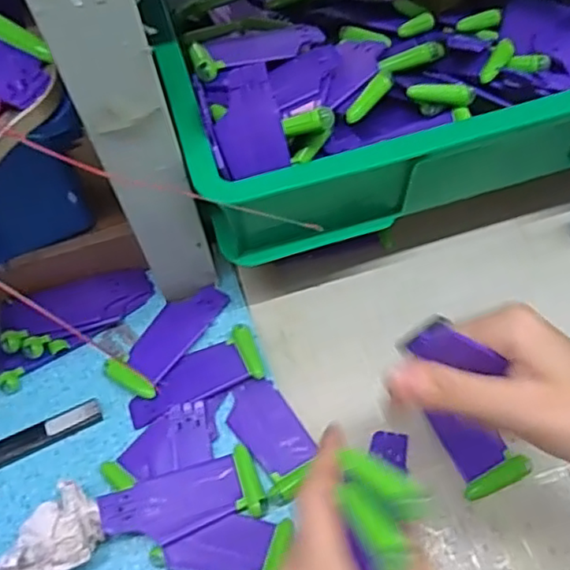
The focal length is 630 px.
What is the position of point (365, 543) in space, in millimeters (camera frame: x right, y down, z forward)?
(32, 101, 251)

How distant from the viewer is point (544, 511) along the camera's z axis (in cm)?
37.4

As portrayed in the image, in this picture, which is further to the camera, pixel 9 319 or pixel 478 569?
pixel 9 319

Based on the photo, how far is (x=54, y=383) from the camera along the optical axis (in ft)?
1.42

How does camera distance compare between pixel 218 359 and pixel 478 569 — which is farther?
pixel 218 359

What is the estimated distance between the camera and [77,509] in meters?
0.37

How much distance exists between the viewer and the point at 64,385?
43.3 centimetres

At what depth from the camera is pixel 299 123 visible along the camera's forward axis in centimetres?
36.1

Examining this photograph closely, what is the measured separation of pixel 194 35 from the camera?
424mm

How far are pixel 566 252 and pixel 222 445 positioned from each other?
282mm

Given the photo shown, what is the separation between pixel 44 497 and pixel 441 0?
0.43 metres

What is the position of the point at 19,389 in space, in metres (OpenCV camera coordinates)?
(-0.175, 0.068, 0.432)

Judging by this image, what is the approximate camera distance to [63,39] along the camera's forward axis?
0.872 ft

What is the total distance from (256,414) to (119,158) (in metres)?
0.18

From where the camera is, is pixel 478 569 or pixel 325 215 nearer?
pixel 478 569

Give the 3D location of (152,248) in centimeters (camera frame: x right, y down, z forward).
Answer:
(-8.2, -2.4, 40.2)

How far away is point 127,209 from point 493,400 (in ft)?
0.74

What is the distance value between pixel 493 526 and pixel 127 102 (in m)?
0.31

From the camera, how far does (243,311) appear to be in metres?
0.45

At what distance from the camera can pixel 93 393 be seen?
0.43m

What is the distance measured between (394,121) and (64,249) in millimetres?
229
